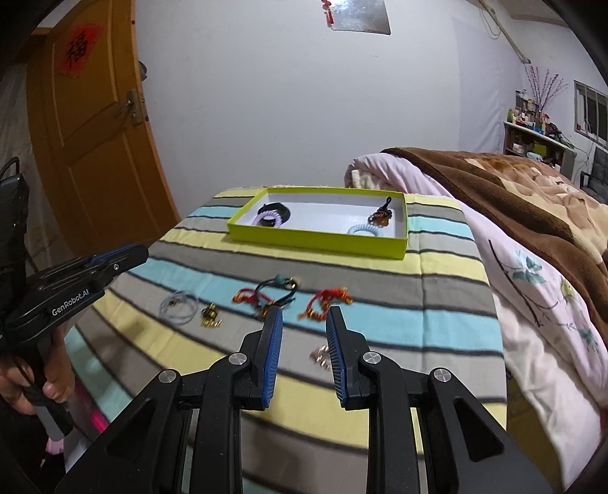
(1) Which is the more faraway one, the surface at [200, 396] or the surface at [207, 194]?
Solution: surface at [207, 194]
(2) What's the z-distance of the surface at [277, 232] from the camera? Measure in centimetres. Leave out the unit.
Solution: 33.9
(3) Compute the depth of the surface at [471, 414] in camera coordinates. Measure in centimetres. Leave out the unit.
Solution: 4.4
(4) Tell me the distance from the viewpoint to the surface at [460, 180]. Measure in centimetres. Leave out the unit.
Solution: 52.7
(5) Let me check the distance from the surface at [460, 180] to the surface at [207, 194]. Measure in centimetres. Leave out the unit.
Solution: 133.3
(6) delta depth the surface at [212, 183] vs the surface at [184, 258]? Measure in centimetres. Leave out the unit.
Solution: 94.9
